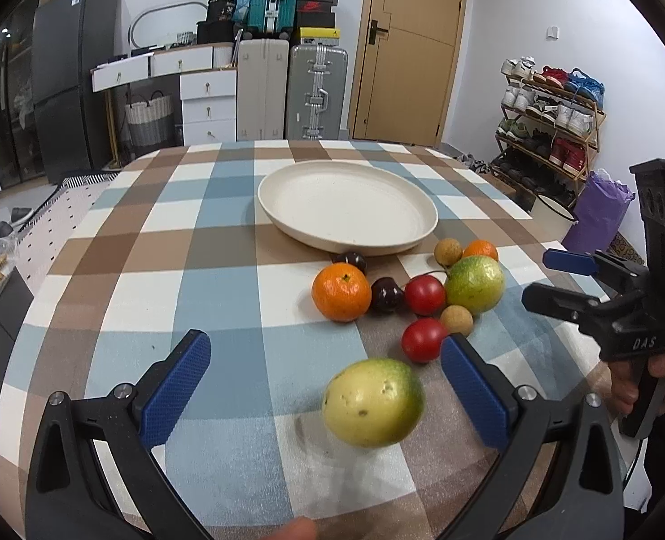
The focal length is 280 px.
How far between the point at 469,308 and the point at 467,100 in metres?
2.79

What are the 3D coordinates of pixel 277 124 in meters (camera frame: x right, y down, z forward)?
(-0.374, -0.986, 1.665)

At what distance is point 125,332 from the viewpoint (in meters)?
0.18

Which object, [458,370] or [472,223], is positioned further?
[472,223]

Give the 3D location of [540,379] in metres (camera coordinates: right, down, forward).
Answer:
(0.188, 0.102, 0.182)

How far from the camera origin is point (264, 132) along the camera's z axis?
5.545 ft

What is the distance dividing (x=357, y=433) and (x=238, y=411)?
0.08m

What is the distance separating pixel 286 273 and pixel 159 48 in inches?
90.41

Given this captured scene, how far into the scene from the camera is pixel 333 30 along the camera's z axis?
134.7 centimetres

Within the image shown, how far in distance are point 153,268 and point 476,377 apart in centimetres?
27.7

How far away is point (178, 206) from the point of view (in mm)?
323

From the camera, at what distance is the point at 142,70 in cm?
114.0

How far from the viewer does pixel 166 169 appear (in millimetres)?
411

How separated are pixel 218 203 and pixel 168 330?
0.21 metres

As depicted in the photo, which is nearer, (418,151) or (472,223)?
(472,223)

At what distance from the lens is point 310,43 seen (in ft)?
4.54

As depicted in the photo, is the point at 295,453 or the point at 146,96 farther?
the point at 146,96

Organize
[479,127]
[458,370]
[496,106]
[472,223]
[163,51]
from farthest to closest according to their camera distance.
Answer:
1. [479,127]
2. [496,106]
3. [163,51]
4. [472,223]
5. [458,370]

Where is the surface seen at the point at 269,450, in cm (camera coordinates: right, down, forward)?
(-3.7, 11.1, 13.9)

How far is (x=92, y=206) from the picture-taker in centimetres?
30.0

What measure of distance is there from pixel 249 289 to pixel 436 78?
9.178 ft

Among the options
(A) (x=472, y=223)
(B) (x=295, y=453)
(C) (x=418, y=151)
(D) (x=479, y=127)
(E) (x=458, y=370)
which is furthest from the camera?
(D) (x=479, y=127)

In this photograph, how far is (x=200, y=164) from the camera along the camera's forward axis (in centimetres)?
43.6
